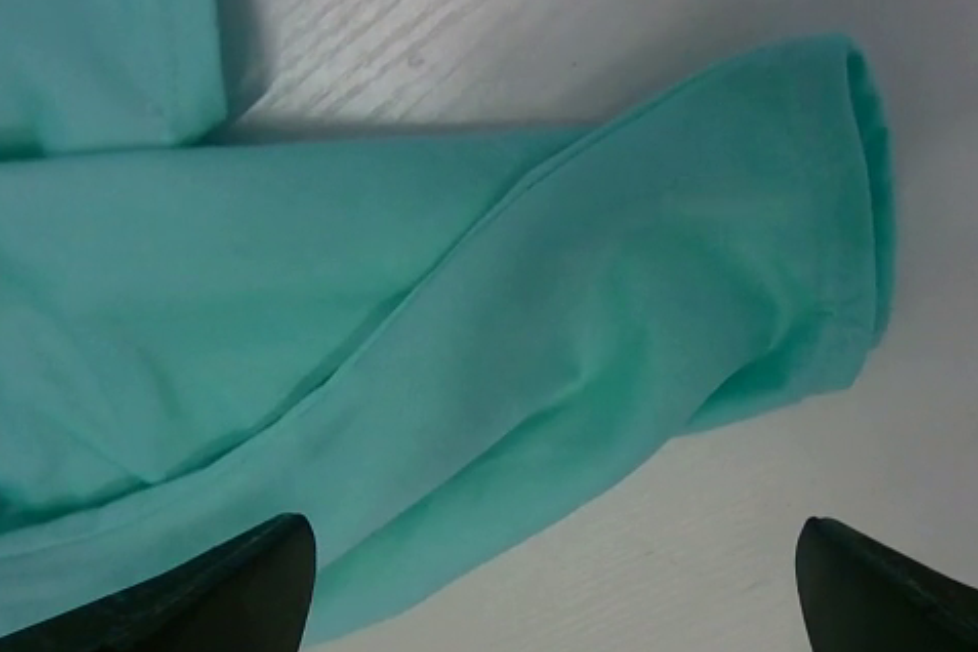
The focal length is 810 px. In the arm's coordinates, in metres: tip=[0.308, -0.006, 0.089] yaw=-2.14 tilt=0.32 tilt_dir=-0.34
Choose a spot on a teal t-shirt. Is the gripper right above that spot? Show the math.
Teal t-shirt: pixel (417, 341)
Spot straight below the gripper: (564, 349)
Offset right in the image ≈ -0.036 m
Offset up in the image ≈ 0.006 m
Image right, in the arm's axes = (cos(yaw), sin(yaw)) = (cos(-2.14), sin(-2.14)) = (-0.539, -0.842)
Image up, in the arm's axes = (-sin(yaw), cos(yaw)) = (0.842, -0.539)
Move = offset right × image right + offset up × image up = -0.036 × (-0.539, -0.842) + 0.006 × (0.842, -0.539) = (0.024, 0.027) m
Target = tip + move = (0.308, -0.006) + (0.024, 0.027) = (0.332, 0.021) m
Distance to move = √(0.024² + 0.027²) = 0.036 m
Lined up (within 0.02 m)? 0.036 ≥ 0.02, so no
